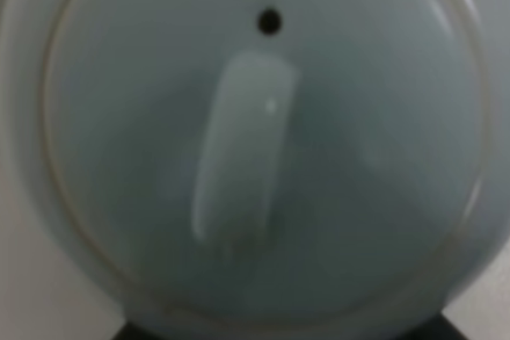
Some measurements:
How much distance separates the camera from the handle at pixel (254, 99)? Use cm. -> 6.9 centimeters
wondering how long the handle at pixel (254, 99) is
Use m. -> 0.020 meters
